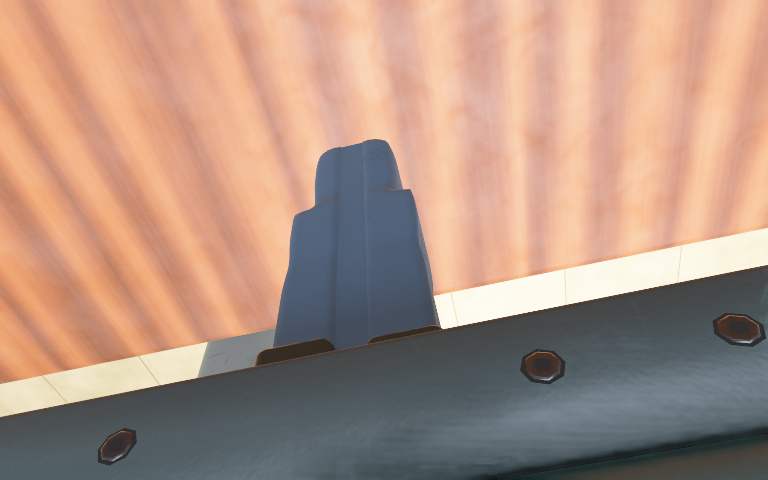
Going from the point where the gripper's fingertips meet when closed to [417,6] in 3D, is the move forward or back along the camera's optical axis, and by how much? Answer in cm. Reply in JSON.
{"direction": "forward", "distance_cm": 18.0}

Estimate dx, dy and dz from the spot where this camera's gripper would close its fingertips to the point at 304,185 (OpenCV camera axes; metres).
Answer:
(-0.053, -0.022, 0.250)

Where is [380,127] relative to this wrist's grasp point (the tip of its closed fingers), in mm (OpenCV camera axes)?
(4, -60, 226)

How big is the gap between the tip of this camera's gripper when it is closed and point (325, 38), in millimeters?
220

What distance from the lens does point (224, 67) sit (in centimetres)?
34.8

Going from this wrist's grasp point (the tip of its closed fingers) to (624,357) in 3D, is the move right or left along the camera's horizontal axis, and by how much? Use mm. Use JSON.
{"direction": "right", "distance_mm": 32}

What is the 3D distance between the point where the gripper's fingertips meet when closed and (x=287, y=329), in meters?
0.069

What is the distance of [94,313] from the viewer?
46.6cm

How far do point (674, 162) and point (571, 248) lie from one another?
10.0cm

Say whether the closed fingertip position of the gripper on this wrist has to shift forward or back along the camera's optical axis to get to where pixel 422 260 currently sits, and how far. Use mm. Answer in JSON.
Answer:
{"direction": "back", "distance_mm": 52}

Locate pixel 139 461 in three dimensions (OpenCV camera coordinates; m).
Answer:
(-0.028, 0.025, 0.062)

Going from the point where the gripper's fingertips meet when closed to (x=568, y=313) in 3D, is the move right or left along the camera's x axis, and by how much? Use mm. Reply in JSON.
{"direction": "right", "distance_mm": 28}

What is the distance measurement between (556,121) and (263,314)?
28.8 centimetres

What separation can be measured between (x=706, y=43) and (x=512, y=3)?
0.440 ft

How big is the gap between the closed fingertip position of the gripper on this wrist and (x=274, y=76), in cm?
23.0

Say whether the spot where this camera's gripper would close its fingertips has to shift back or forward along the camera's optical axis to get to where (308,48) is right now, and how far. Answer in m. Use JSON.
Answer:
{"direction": "forward", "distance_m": 0.192}

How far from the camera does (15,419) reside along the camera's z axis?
2.82 inches

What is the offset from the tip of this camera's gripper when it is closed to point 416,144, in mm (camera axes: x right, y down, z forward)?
(30, -50, 235)

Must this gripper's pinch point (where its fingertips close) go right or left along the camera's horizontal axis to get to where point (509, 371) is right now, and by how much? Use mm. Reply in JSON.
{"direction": "right", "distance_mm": 20}

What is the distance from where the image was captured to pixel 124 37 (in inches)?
13.17
